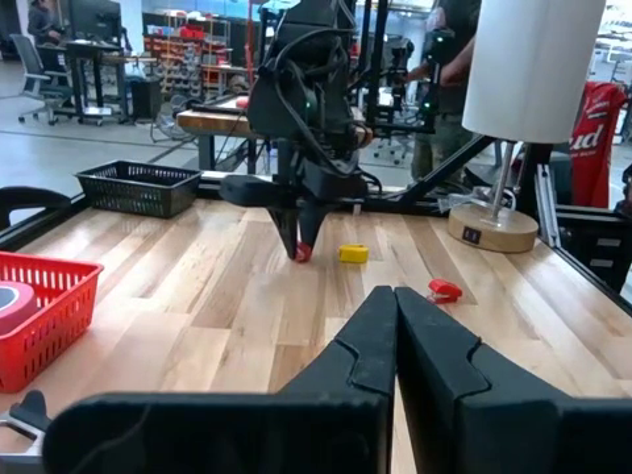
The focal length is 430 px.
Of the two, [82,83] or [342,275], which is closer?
[342,275]

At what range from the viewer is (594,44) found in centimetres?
51.2

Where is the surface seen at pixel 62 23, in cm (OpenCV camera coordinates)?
(-230.2, -195.5, 411.2)

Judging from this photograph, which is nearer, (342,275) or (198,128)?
(342,275)

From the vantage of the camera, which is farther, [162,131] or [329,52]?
[162,131]

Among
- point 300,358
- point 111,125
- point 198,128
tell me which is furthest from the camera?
point 111,125

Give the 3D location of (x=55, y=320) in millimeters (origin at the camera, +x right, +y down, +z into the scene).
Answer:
(-200, 65, 346)

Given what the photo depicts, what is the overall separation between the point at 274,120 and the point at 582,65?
0.401 metres

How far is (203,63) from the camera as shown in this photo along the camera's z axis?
150.84 inches

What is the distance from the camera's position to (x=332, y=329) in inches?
16.62

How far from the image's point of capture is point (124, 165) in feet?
2.420

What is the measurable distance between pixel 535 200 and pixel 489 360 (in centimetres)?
68.7

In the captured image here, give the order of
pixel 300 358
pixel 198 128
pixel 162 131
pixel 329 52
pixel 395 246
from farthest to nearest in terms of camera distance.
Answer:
1. pixel 162 131
2. pixel 198 128
3. pixel 395 246
4. pixel 329 52
5. pixel 300 358

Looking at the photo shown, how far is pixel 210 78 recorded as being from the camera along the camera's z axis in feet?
12.707

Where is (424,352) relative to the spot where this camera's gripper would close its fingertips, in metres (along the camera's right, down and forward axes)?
(-0.002, 0.000, -0.036)

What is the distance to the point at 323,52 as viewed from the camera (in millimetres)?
473

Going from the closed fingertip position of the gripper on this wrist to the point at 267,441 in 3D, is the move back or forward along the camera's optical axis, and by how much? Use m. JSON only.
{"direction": "back", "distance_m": 0.072}

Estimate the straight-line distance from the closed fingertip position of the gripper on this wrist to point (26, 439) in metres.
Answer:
0.290

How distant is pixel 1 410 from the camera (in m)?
0.308

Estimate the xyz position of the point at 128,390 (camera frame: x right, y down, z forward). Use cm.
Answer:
(-13.9, 11.5, 32.9)

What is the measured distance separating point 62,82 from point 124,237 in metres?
4.772

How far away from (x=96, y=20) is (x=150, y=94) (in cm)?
77.2

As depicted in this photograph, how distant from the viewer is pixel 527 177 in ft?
2.128

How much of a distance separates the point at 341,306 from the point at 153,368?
0.639ft

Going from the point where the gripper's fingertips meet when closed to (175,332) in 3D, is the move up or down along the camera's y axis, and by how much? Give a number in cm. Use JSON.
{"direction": "down", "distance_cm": 6.8}

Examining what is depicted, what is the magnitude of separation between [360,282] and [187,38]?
3.920m

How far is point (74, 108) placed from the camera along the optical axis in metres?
4.560
